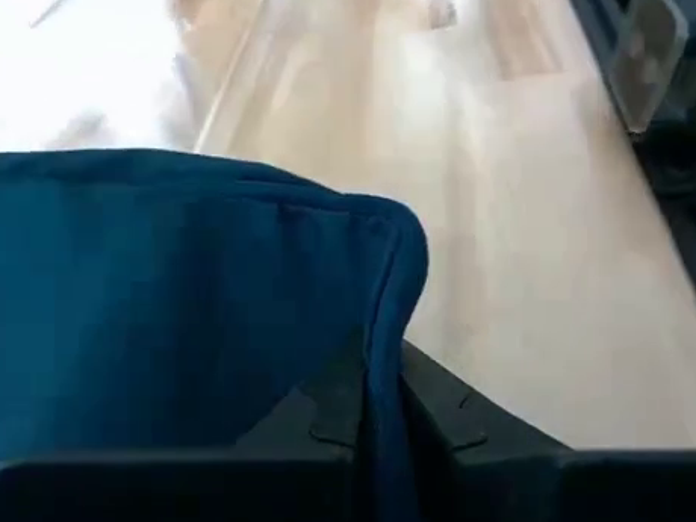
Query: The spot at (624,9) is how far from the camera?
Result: 25.9 cm
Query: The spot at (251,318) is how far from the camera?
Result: 14.0 cm
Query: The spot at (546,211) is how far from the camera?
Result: 18.6 cm
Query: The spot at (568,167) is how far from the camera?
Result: 19.8 cm
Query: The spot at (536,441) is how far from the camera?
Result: 6.0 cm
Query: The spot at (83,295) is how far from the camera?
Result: 15.7 cm
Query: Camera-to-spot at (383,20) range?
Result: 30.7 cm
